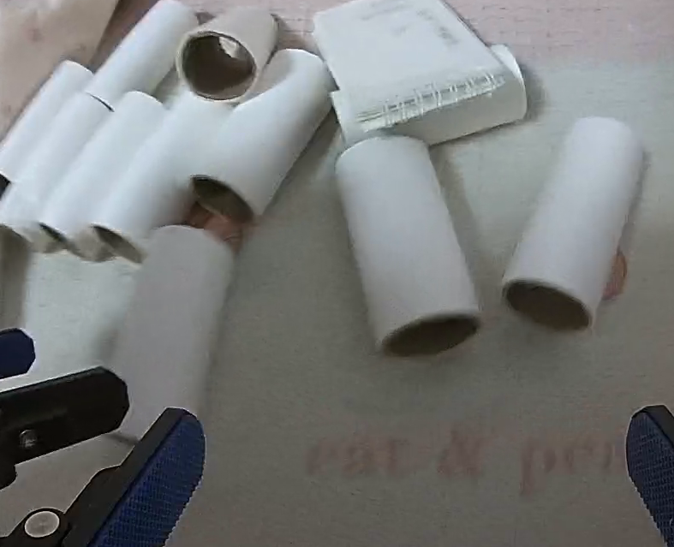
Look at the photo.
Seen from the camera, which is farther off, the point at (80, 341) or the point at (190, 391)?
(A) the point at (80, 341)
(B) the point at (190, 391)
A
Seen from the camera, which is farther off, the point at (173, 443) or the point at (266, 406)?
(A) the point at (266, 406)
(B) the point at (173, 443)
A
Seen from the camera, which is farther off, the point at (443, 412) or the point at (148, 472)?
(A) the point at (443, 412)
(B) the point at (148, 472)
A
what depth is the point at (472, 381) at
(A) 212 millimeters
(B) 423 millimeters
A
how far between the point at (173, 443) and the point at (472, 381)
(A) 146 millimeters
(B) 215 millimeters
A
